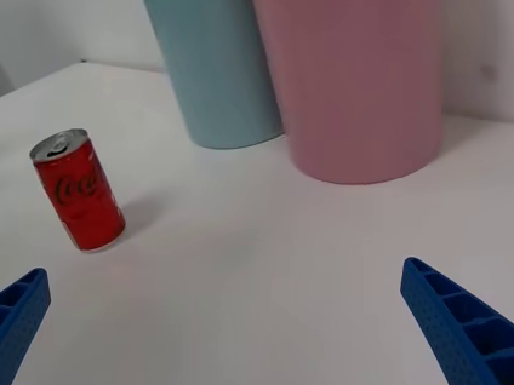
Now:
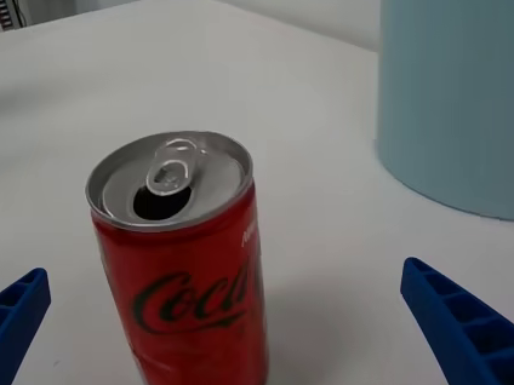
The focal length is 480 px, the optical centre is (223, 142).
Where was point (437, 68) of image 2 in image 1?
[186, 83]
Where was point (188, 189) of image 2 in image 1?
[66, 147]
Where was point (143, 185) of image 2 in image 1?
[50, 151]
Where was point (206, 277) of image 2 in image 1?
[78, 174]
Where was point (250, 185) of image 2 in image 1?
[87, 140]
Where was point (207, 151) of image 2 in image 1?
[73, 135]
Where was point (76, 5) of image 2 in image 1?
out of view
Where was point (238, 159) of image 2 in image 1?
[83, 134]
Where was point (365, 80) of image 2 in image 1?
hidden
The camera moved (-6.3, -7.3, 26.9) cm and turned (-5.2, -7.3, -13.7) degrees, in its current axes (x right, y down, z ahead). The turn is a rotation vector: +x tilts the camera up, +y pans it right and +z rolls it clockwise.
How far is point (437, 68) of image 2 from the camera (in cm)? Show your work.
In image 1: (186, 83)
Lens distortion: small
Corrected for the turn = (186, 83) rotated by (5.2, 7.3, 13.7) degrees = (267, 39)
Parallax in x = 267 - 437 = -170 px
Pixels from centre = 267 - 223 = 44 px
Depth = (focal length · move right - pixels from centre · move ahead) / parallax = (480 · (-6.3) - 44 · 26.9) / (-170) = (-3024 - 1183.6) / (-170) = -4207.6 / (-170) = 24.8 cm
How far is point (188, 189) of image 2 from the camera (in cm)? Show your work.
In image 1: (66, 147)
Lens distortion: small
Corrected for the turn = (66, 147) rotated by (5.2, 7.3, 13.7) degrees = (138, 75)
Parallax in y = 75 - 189 = -114 px
Pixels from centre = 75 - 142 = -67 px
Depth = (focal length · move down - pixels from centre · move ahead) / parallax = (480 · (-7.3) - (-67) · 26.9) / (-114) = (-3504 - (-1802.3)) / (-114) = -1701.7 / (-114) = 14.9 cm
